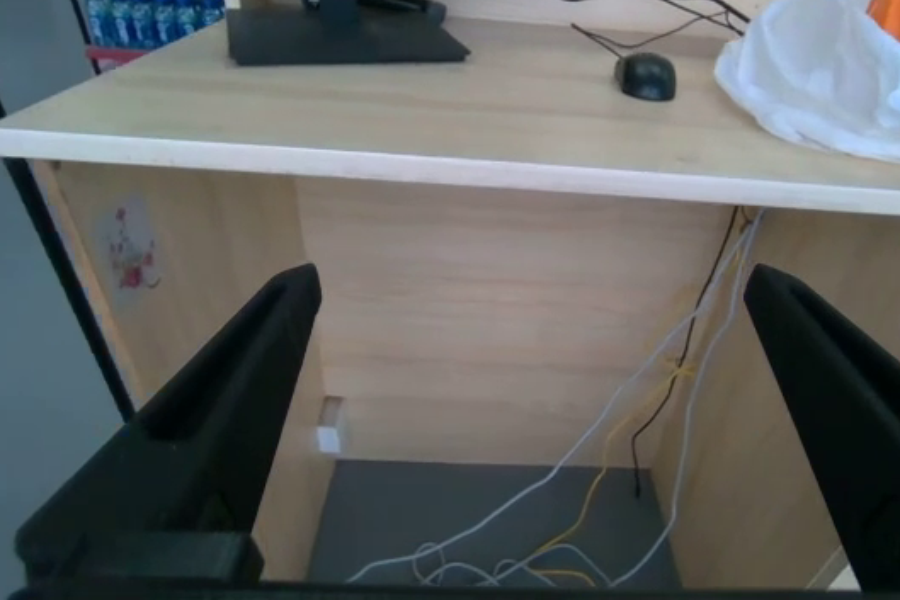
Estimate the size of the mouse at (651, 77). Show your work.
Real span ≈ 5.2 cm
Endpoints: (616, 77), (674, 77)
Apparent span = 674 − 616 = 58 px
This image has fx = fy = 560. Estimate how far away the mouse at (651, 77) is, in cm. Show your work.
Depth = focal length × real span / apparent span = 560 × 5.2 / 58 = 50.2 cm
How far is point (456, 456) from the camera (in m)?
1.29
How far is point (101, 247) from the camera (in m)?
0.47
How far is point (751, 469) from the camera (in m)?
0.89
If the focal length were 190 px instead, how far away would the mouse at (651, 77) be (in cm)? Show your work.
Depth = focal length × real span / apparent span = 190 × 5.2 / 58 = 17.0 cm
